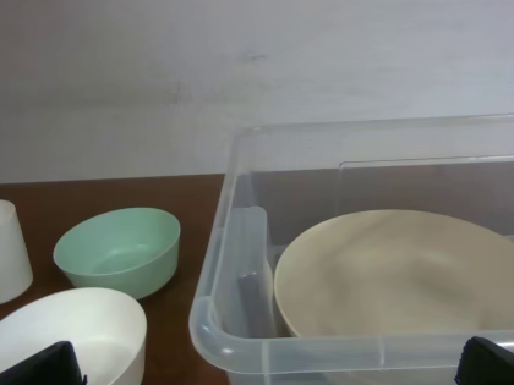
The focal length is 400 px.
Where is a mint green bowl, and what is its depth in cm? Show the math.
Location: (116, 252)
Endpoints: (61, 237), (177, 259)
Size in pixels = √((177 − 61)² + (259 − 237)²) = 118 px
Physical size ≈ 11.7 cm
Distance from the camera = focal length × physical size / size in pixels = 400 × 11.7 / 118 = 39.7 cm
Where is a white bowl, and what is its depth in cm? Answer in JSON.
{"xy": [92, 317], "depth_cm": 31.5}
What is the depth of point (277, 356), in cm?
15.1
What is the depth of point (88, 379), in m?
0.30
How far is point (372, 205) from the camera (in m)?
0.40
